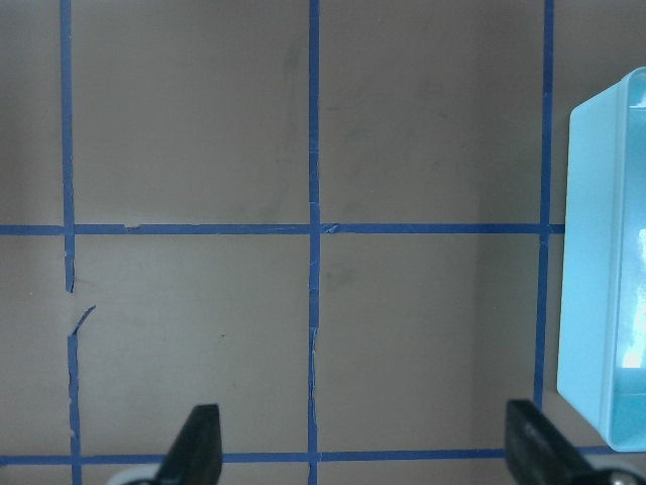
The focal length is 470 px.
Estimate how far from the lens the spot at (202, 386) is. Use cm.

48.1

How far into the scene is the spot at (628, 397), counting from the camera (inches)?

19.3

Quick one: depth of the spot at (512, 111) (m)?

0.472

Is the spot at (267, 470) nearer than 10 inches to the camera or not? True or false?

False

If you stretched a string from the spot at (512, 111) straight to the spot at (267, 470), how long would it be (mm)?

449

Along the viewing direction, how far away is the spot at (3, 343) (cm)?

47.1

